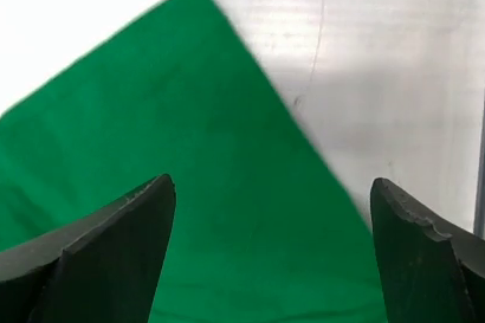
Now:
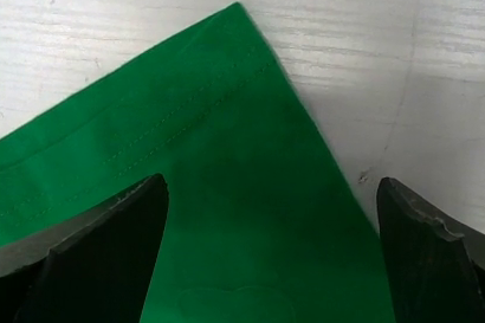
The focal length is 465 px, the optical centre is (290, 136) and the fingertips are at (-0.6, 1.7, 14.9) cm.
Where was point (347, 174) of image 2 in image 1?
[285, 100]
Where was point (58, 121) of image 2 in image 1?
[67, 81]
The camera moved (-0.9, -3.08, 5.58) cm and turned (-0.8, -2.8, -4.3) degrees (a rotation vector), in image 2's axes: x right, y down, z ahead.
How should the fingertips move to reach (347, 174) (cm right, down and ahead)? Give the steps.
In image 1: (285, 100)
Lens distortion: small
With the camera's turn undone = (285, 100) rotated by (0.8, 2.8, 4.3) degrees = (311, 94)
Disparity in y = 94 − 174 = -80 px
Pixels from centre = 94 − 136 = -42 px
Depth = (focal length × move down − pixels from centre × move ahead) ÷ disparity = (465 × (-3.08) − (-42) × 5.58) ÷ (-80) = (-1432.2 − (-234.36)) ÷ (-80) = -1197.84 ÷ (-80) = 15.0 cm
Right of the camera = (x − centre x) × depth ÷ focal length = (347 − 290) × 15.0 ÷ 465 = 1.8 cm
Down from the camera = (y − centre y) × depth ÷ focal length = (174 − 136) × 15.0 ÷ 465 = 1.2 cm
Offset = (right, down, depth) − fingertips = (1.8, 1.2, 15.0) − (-0.6, 1.7, 14.9) = (2.4, -0.5, 0.1) cm
Between the fingers? maybe
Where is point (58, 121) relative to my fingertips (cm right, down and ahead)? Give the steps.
In image 1: (67, 81)
Lens distortion: small
With the camera's turn undone = (67, 81) rotated by (0.8, 2.8, 4.3) degrees = (99, 60)
Disparity in y = 60 − 121 = -61 px
Pixels from centre = 60 − 136 = -76 px
Depth = (focal length × move down − pixels from centre × move ahead) ÷ disparity = (465 × (-3.08) − (-76) × 5.58) ÷ (-61) = (-1432.2 − (-424.08)) ÷ (-61) = -1008.12 ÷ (-61) = 16.5 cm
Right of the camera = (x − centre x) × depth ÷ focal length = (58 − 290) × 16.5 ÷ 465 = -8.2 cm
Down from the camera = (y − centre y) × depth ÷ focal length = (121 − 136) × 16.5 ÷ 465 = -0.5 cm
Offset = (right, down, depth) − fingertips = (-8.2, -0.5, 16.5) − (-0.6, 1.7, 14.9) = (-7.6, -2.2, 1.6) cm
Between the fingers? no
